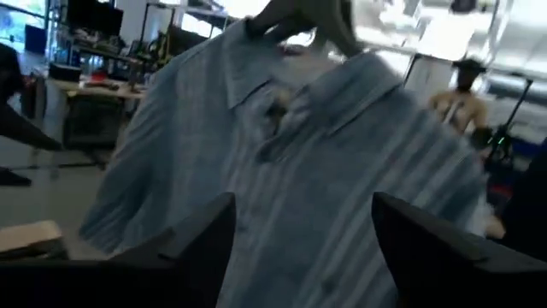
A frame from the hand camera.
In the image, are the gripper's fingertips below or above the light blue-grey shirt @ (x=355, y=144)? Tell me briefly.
In the image, the gripper's fingertips are below the light blue-grey shirt @ (x=355, y=144).
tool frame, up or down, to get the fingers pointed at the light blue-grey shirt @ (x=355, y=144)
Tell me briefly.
Go down.
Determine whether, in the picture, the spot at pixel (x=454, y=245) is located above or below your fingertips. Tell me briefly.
The spot at pixel (x=454, y=245) appears below the fingertips in the picture.
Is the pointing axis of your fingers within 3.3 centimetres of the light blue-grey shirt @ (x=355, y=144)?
nope
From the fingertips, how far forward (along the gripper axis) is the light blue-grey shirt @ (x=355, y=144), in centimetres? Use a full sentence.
Moving straight along its axis, the tool tip reaches the level of the light blue-grey shirt @ (x=355, y=144) after 15.5 centimetres.
